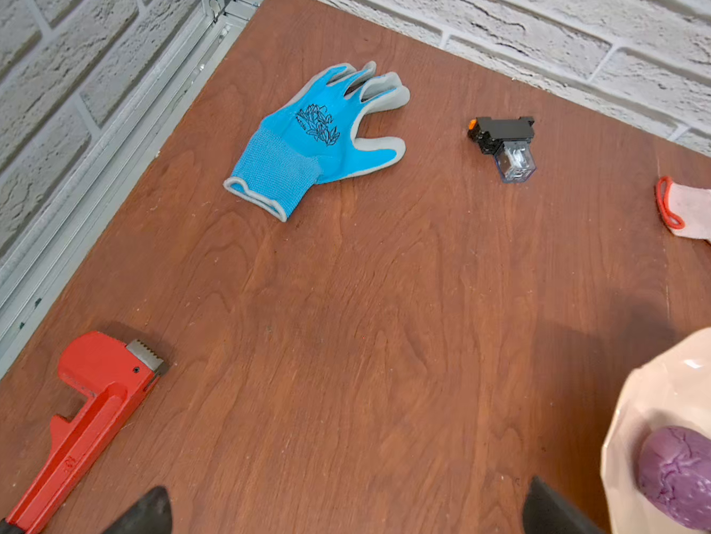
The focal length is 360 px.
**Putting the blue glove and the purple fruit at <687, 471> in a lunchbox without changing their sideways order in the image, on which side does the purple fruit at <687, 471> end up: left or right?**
right

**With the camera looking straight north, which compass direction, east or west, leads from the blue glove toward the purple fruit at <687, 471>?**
east

